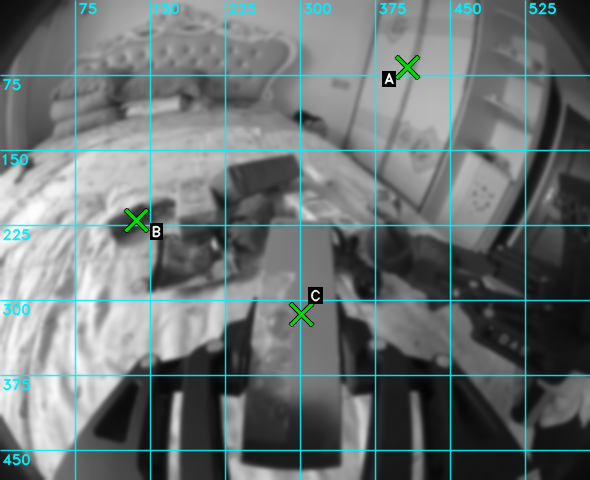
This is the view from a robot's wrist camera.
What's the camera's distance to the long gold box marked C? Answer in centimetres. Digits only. 9.0
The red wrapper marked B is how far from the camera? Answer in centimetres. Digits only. 24.1
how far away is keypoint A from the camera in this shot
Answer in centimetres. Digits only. 124.0
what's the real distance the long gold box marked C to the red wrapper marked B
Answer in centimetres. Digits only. 26.5
